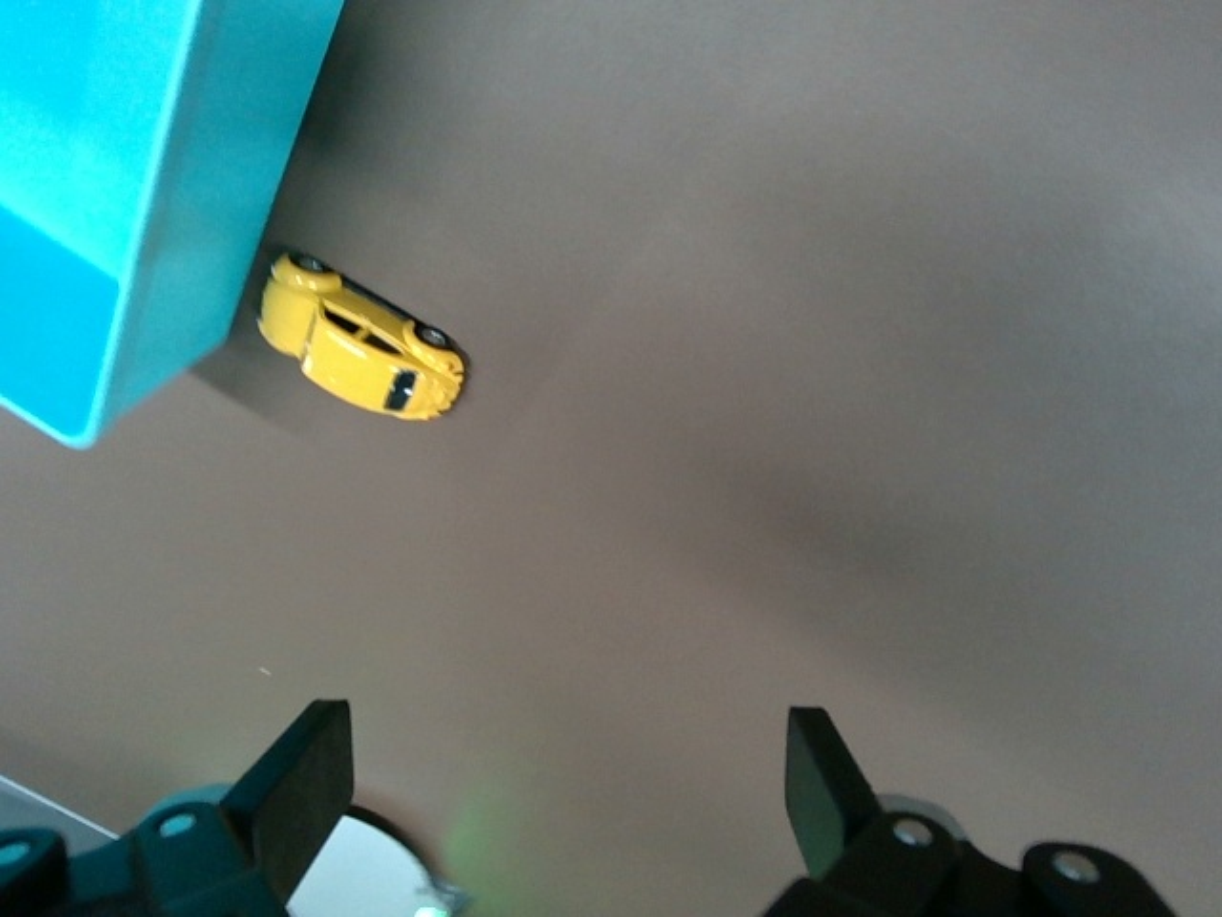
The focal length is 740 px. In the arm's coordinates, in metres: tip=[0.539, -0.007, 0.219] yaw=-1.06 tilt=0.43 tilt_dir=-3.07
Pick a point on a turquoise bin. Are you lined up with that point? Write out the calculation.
Turquoise bin: pixel (138, 218)
Where the gripper would land: (682, 386)
Gap right in the picture ≈ -0.185 m
Gap up in the picture ≈ 0.092 m
Picture right, in the arm's axes = (cos(yaw), sin(yaw)) = (cos(-1.06), sin(-1.06)) = (0.489, -0.872)
Picture up, in the arm's axes = (-sin(yaw), cos(yaw)) = (0.872, 0.489)
Move = gap right · picture right + gap up · picture up = -0.185 · (0.489, -0.872) + 0.092 · (0.872, 0.489) = (-0.010, 0.206) m
Goal = tip + move = (0.539, -0.007) + (-0.010, 0.206) = (0.529, 0.199) m
Distance to move = √((-0.010)² + 0.206²) = 0.206 m
Lined up (within 0.02 m)? 0.206 ≥ 0.02, so no
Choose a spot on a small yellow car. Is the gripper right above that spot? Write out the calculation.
Small yellow car: pixel (363, 348)
Where the gripper would land: (682, 386)
Gap right in the picture ≈ -0.147 m
Gap up in the picture ≈ 0.023 m
Picture right, in the arm's axes = (cos(yaw), sin(yaw)) = (cos(-1.06), sin(-1.06)) = (0.489, -0.872)
Picture up, in the arm's axes = (-sin(yaw), cos(yaw)) = (0.872, 0.489)
Move = gap right · picture right + gap up · picture up = -0.147 · (0.489, -0.872) + 0.023 · (0.872, 0.489) = (-0.052, 0.139) m
Goal = tip + move = (0.539, -0.007) + (-0.052, 0.139) = (0.487, 0.132) m
Distance to move = √((-0.052)² + 0.139²) = 0.148 m
Lined up (within 0.02 m)? 0.148 ≥ 0.02, so no
